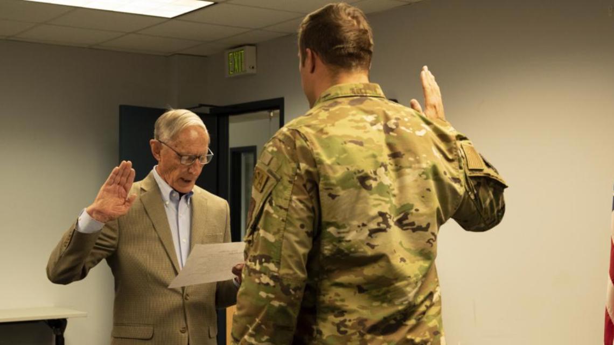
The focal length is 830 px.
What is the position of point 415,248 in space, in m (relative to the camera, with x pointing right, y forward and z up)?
(0.23, 1.73, -0.16)

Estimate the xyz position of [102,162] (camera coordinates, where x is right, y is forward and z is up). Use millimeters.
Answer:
(-1695, 6875, 80)

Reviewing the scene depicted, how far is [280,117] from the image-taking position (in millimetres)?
6246

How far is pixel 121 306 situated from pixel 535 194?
2599 mm

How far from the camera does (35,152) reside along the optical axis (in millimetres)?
6504

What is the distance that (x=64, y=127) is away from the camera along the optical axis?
670cm

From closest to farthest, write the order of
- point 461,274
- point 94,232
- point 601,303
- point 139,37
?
1. point 94,232
2. point 601,303
3. point 461,274
4. point 139,37

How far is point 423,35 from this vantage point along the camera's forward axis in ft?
16.8

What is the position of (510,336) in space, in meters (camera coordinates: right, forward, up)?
(1.12, 4.60, -0.91)

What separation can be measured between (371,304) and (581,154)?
2883 mm

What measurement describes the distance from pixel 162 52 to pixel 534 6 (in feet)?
11.6

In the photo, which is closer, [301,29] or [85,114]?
[301,29]

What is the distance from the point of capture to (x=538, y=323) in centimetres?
445

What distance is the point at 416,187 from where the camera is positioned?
1.74 meters

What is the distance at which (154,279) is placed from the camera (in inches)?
104

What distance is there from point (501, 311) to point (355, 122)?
3228mm

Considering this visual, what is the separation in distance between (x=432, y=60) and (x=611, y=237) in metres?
1.67

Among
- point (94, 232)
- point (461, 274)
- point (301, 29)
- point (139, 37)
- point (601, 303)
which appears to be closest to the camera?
point (301, 29)

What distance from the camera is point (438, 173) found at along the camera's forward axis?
1.78m

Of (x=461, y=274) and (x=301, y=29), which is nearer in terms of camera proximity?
(x=301, y=29)

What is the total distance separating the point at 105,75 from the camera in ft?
22.7

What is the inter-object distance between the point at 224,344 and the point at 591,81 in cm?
352
